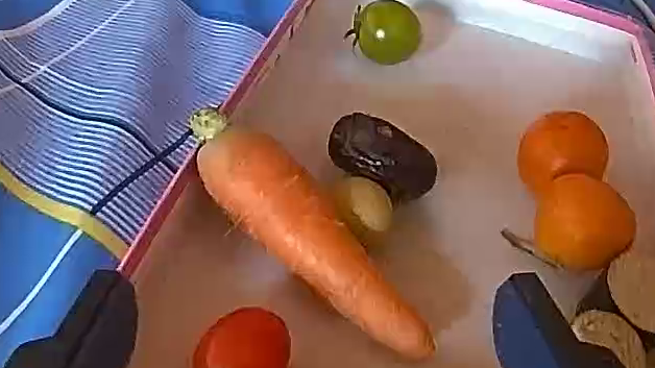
* **real length of the carrot:** 109 millimetres
* **the carrot width estimate:** 23 millimetres
* **the carrot at (251, 175) / the red tomato at (240, 359) distance:** 59 millimetres
* **distance from camera to the carrot:** 198 millimetres
